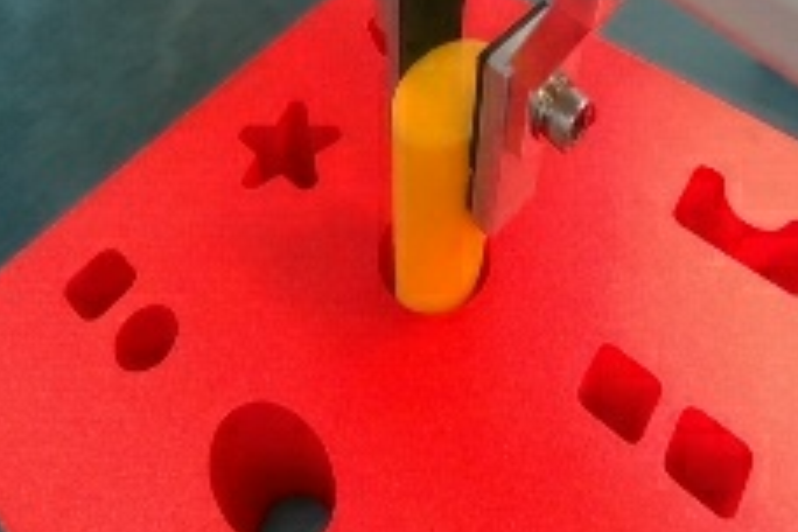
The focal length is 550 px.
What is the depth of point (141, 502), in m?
0.136
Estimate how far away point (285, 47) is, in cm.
22.7
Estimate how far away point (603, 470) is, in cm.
13.8
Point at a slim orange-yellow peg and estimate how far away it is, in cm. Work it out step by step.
Position in the image: (439, 250)
Opposite edges: (392, 179), (466, 178)
Size in the image = sqrt((466 - 392)^2 + (179 - 178)^2) = 74 px
Actual size ≈ 1.8 cm
Distance from the camera = focal length * actual size / size in the image = 550 * 1.8 / 74 = 13.4 cm
